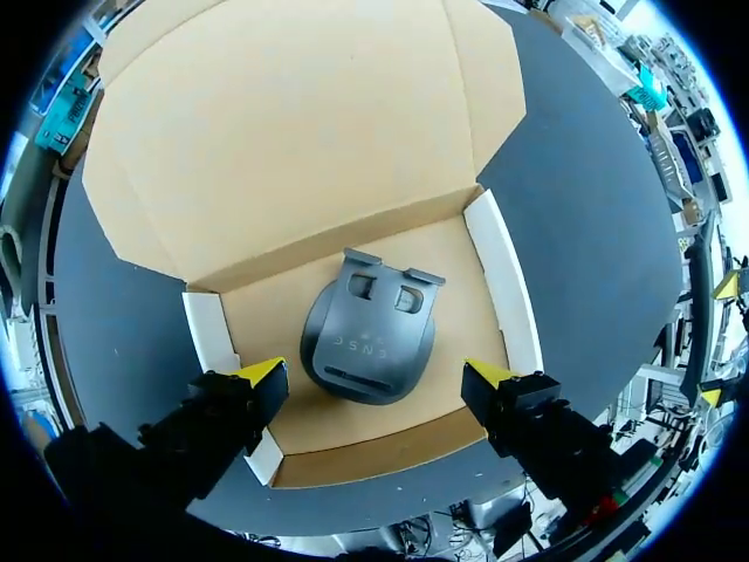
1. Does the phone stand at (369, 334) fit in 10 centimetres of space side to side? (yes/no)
Yes
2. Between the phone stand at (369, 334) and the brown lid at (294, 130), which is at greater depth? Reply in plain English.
Of the phone stand at (369, 334) and the brown lid at (294, 130), the more remote from the camera is the phone stand.
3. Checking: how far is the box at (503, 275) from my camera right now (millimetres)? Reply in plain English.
The distance from the camera to the box at (503, 275) is 133 millimetres.
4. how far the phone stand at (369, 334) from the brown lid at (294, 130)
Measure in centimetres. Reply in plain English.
The 3D distance between the phone stand at (369, 334) and the brown lid at (294, 130) comes to 11.0 centimetres.
